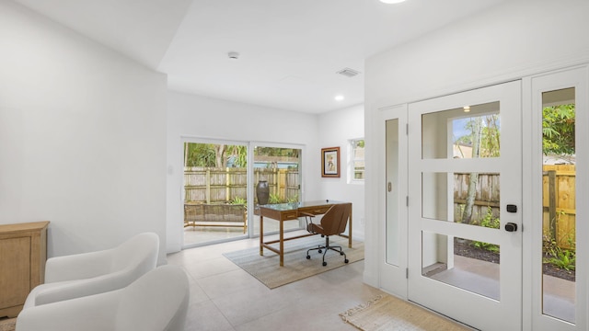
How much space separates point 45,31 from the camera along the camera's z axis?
2676 mm

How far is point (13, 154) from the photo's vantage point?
2.53 metres

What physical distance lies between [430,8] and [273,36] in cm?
139

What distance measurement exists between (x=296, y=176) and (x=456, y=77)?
4.14 meters

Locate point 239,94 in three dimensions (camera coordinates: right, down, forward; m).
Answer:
(-0.94, -1.22, 4.62)

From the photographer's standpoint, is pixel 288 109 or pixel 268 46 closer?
pixel 268 46

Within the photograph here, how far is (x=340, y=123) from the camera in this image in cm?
570

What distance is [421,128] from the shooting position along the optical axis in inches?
104

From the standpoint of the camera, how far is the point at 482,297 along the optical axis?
2205 mm

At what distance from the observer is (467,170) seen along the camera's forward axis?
7.69 ft

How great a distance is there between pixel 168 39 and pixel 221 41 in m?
0.52

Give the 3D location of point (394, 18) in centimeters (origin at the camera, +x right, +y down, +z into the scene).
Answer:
(87, -128, 235)

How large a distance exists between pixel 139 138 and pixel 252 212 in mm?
2575

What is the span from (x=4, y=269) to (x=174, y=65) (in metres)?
2.59

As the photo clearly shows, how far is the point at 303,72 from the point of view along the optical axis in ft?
11.9

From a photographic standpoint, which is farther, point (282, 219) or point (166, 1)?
point (282, 219)

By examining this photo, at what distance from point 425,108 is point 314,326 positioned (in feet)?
7.40

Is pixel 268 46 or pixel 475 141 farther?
pixel 268 46

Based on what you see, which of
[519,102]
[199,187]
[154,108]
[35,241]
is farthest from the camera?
[199,187]

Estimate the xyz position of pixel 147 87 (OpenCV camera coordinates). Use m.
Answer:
(-1.89, -1.00, 3.47)

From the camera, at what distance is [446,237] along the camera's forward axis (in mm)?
2510

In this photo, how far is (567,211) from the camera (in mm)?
1850

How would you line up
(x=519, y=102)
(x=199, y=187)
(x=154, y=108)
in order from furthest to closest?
(x=199, y=187) → (x=154, y=108) → (x=519, y=102)
